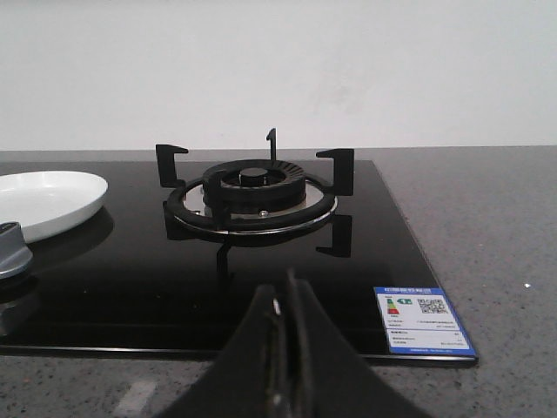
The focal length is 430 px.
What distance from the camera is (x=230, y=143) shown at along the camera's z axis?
72.7 cm

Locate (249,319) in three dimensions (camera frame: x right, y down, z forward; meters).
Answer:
(-0.006, 0.026, 0.093)

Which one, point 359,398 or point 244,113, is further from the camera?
point 244,113

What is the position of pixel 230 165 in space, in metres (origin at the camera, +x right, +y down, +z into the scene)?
(-0.052, -0.039, 0.488)

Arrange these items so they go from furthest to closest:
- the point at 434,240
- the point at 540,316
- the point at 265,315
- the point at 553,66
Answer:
the point at 553,66 → the point at 434,240 → the point at 540,316 → the point at 265,315

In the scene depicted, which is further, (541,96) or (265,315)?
(541,96)

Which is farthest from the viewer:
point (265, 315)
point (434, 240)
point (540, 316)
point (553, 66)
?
point (553, 66)

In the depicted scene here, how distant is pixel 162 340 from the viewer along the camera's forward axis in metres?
0.25

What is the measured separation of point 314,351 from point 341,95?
2.120 feet

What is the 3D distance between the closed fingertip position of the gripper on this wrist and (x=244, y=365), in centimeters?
4.2

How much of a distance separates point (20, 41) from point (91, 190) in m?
0.38

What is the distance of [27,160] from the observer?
681mm

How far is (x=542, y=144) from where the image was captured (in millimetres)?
699

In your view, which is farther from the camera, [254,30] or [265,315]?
[254,30]

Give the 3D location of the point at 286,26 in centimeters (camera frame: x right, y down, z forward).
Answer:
(1.7, -26.3, 65.7)

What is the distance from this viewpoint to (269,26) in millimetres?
658

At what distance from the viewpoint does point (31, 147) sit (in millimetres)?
752

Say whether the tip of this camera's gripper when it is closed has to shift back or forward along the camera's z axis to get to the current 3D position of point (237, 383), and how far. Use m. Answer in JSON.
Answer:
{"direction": "back", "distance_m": 0.046}

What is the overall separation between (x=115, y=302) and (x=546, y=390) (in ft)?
0.84

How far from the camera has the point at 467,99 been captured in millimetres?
679

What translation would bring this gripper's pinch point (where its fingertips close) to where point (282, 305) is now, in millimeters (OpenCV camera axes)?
(-1, -7, -17)

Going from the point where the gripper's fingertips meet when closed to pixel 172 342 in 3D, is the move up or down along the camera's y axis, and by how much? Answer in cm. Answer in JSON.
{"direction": "down", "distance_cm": 5.1}

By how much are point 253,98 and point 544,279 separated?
500 mm

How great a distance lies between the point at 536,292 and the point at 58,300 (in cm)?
32.7

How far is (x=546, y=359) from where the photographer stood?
0.776 feet

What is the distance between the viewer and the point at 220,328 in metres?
0.26

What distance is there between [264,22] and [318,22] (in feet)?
0.27
